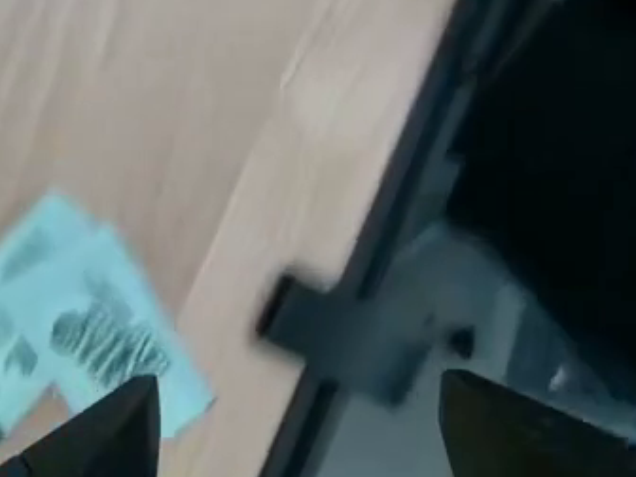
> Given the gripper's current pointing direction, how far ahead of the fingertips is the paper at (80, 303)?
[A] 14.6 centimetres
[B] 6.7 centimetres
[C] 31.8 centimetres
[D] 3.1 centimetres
[B]
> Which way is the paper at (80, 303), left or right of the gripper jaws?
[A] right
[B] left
[B]
